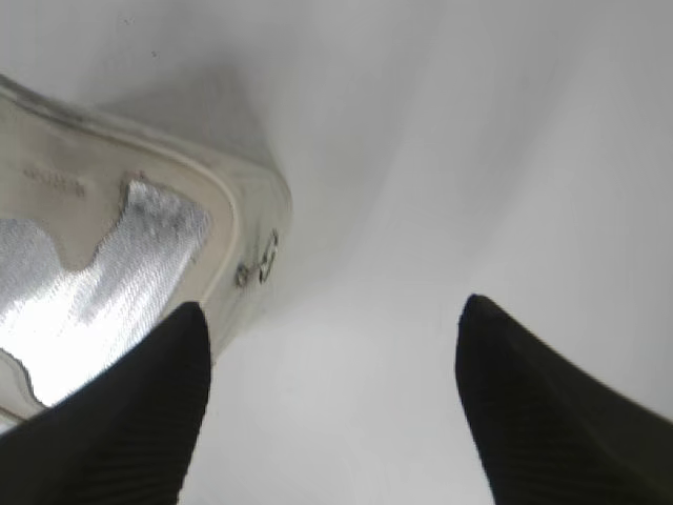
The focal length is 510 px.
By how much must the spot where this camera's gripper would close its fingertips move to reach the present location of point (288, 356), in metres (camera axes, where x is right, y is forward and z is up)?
(-0.032, 0.215, -0.055)

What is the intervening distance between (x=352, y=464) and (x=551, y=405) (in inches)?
11.47

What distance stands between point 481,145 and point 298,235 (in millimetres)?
125

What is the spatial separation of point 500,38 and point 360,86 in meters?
0.09

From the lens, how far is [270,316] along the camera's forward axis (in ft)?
1.10

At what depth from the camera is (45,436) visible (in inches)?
2.74

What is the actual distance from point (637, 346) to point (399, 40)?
0.23m

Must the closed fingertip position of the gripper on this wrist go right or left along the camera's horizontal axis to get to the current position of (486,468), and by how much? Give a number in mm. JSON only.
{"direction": "right", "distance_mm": 31}

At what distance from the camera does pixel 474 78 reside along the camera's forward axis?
0.31 metres

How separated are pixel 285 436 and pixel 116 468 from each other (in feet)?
0.94

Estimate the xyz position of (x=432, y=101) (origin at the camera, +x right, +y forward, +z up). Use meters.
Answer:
(0.057, 0.313, 0.080)

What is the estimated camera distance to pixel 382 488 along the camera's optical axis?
0.34 metres

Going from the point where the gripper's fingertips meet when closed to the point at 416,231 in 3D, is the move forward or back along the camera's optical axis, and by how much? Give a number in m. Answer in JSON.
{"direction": "forward", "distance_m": 0.199}

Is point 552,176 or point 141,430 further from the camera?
point 552,176

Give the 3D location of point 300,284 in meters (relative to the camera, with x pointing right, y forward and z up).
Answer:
(-0.025, 0.331, -0.033)

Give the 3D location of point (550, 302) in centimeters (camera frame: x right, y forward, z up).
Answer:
(12.9, 31.6, -4.2)

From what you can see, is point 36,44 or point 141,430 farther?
point 36,44

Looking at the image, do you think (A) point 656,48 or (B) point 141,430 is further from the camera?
(A) point 656,48

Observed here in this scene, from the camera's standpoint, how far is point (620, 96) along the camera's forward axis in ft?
0.99

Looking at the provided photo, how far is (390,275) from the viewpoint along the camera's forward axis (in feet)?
1.06

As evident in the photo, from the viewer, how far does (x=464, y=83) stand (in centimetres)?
31.0

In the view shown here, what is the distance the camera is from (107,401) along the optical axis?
0.08 metres

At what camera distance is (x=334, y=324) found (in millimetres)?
331

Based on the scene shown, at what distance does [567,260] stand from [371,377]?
0.14 m

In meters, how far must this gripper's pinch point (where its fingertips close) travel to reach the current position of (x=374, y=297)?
0.21
